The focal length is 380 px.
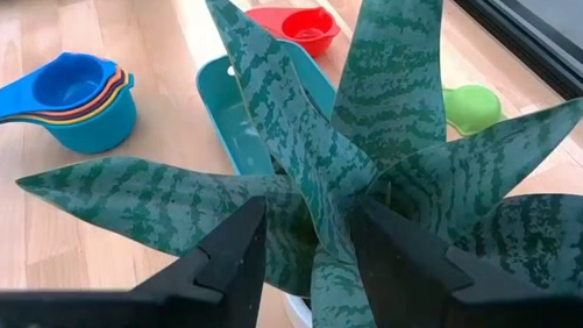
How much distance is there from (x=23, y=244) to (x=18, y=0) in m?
0.361

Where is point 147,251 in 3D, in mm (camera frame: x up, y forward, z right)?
(-69, 294, -114)

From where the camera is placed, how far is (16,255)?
294 mm

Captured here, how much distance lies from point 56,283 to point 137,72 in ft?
0.741

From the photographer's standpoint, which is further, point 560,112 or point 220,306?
point 560,112

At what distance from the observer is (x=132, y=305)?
1.29 inches

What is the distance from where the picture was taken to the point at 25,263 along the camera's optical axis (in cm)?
29.0

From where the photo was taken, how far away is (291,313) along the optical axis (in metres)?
0.254

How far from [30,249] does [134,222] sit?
24.9 cm

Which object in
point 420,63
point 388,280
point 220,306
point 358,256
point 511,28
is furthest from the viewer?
point 511,28

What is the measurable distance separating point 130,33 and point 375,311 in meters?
0.446

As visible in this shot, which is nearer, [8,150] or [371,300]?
[371,300]

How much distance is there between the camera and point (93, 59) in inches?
12.68

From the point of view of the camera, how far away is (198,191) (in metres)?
0.132

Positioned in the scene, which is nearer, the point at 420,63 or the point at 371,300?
the point at 371,300

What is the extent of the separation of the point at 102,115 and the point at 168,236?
23.6 centimetres

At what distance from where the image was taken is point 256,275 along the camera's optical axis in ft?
0.275

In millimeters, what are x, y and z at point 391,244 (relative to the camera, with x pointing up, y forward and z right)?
(-17, 80, 21)

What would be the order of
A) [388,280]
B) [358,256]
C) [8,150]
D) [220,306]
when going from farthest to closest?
[8,150], [358,256], [388,280], [220,306]

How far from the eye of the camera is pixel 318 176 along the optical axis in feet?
0.418

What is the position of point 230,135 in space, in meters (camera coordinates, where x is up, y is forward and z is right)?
(0.027, 0.352, -0.058)

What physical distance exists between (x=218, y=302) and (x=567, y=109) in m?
0.102

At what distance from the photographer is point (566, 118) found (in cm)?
10.1
